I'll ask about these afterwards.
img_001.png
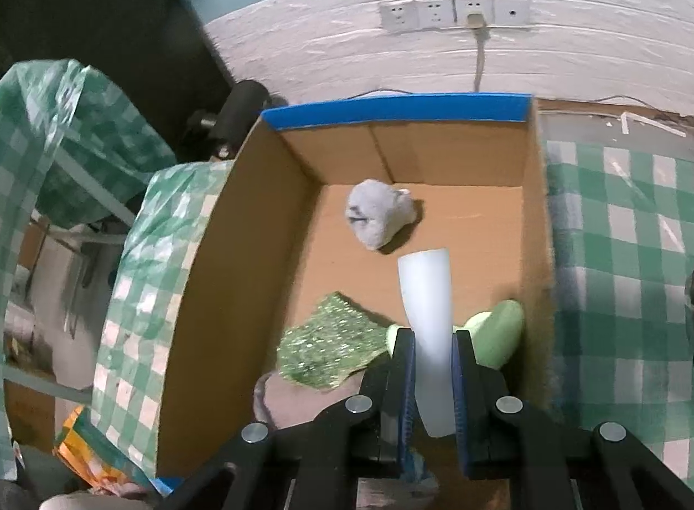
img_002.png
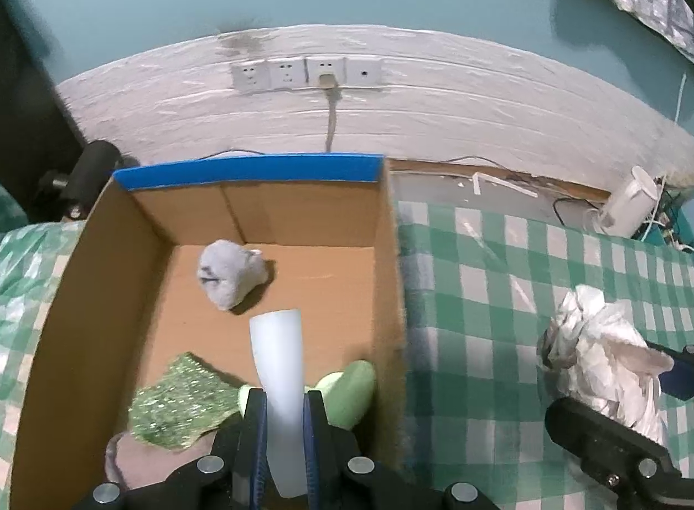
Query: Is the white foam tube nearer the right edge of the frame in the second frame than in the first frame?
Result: no
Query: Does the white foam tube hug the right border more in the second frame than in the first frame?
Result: no
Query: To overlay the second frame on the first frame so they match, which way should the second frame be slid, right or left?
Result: right
